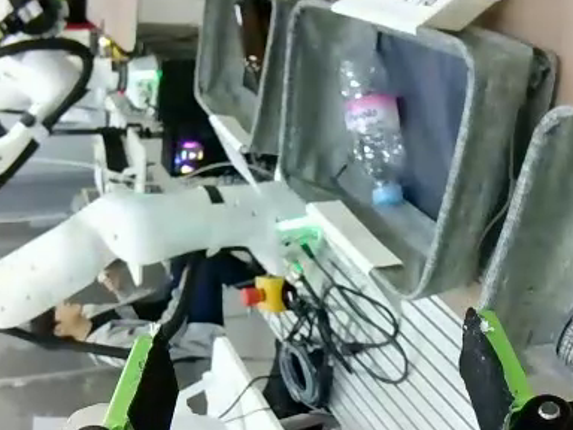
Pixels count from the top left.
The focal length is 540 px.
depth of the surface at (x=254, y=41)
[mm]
733 mm

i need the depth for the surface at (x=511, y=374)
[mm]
109 mm

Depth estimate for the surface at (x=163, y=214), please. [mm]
821 mm

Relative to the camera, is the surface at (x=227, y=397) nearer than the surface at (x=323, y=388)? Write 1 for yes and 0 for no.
0

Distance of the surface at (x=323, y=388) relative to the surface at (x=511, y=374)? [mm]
902 mm

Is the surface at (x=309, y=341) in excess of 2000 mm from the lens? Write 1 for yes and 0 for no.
0

